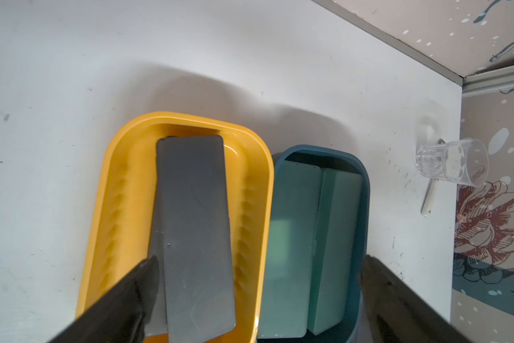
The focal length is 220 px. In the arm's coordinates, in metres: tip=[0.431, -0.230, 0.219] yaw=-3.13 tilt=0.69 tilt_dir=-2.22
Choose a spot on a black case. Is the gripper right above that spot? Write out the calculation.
Black case: pixel (194, 222)
Going straight down, the gripper lands at: (196, 204)
Gap right in the image ≈ -0.001 m
Gap up in the image ≈ -0.017 m
Image right, in the arm's axes = (cos(yaw), sin(yaw)) = (cos(-3.13), sin(-3.13)) = (-1.000, -0.012)
Image up, in the arm's axes = (-sin(yaw), cos(yaw)) = (0.012, -1.000)
Move = gap right * image right + gap up * image up = -0.001 * (-1.000, -0.012) + (-0.017) * (0.012, -1.000) = (0.001, 0.017) m
Target = tip + move = (0.431, -0.230) + (0.001, 0.017) = (0.432, -0.213) m
Length of the move = sqrt(0.001^2 + 0.017^2) = 0.017 m
Lined up (within 0.02 m)? 0.017 < 0.02, so yes
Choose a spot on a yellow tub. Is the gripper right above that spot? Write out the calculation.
Yellow tub: pixel (111, 188)
Going straight down, the gripper lands at: (196, 204)
Gap right in the image ≈ -0.074 m
Gap up in the image ≈ 0.018 m
Image right, in the arm's axes = (cos(yaw), sin(yaw)) = (cos(-3.13), sin(-3.13)) = (-1.000, -0.012)
Image up, in the arm's axes = (-sin(yaw), cos(yaw)) = (0.012, -1.000)
Move = gap right * image right + gap up * image up = -0.074 * (-1.000, -0.012) + 0.018 * (0.012, -1.000) = (0.074, -0.017) m
Target = tip + move = (0.431, -0.230) + (0.074, -0.017) = (0.505, -0.247) m
Length of the move = sqrt(0.074^2 + (-0.017)^2) = 0.076 m
Lined up (within 0.02 m)? 0.076 >= 0.02, so no
